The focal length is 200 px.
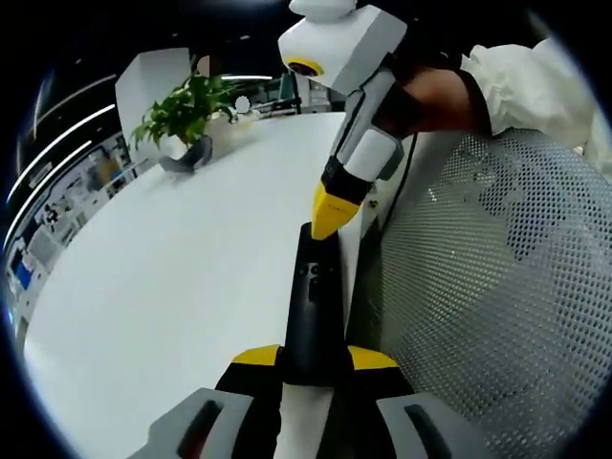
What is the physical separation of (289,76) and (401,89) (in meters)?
1.712

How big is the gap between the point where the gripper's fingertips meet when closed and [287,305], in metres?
0.032

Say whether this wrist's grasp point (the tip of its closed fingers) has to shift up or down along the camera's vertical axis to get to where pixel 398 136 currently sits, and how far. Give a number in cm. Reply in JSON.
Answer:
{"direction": "up", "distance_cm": 11.6}

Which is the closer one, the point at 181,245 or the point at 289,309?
the point at 289,309

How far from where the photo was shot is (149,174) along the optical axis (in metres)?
0.638

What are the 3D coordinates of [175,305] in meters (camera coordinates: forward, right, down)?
(0.152, -0.134, 0.057)

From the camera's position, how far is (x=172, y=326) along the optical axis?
135 millimetres

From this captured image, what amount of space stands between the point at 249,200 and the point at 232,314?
183 millimetres

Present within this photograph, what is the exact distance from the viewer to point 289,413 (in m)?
0.089

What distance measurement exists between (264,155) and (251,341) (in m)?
0.440

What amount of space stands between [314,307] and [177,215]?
29.3 centimetres

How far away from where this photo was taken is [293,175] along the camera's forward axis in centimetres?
32.9

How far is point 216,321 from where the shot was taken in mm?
140

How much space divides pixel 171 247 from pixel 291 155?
31.9cm

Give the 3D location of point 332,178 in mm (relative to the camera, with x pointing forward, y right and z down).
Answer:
(120, 10, -42)

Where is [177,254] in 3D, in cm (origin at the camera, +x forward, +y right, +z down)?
(20.6, -17.1, 1.1)

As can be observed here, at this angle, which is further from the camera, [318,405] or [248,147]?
[248,147]

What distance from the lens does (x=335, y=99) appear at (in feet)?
14.961

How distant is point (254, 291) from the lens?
0.528ft

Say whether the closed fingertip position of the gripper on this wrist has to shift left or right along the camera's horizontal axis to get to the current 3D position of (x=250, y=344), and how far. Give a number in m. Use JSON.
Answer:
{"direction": "left", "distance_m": 0.045}

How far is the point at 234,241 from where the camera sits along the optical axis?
0.697 ft

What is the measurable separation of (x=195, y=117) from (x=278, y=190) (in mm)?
428

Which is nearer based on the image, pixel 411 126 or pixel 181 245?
pixel 411 126

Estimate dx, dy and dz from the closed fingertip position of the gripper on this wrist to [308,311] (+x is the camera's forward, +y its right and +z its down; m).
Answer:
(0.003, -0.003, -0.008)

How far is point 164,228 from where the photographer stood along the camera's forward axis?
0.257 meters

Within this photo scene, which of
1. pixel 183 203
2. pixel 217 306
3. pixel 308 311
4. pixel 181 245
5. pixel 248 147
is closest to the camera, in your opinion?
pixel 308 311

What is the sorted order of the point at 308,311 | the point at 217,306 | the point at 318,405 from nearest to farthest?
1. the point at 318,405
2. the point at 308,311
3. the point at 217,306
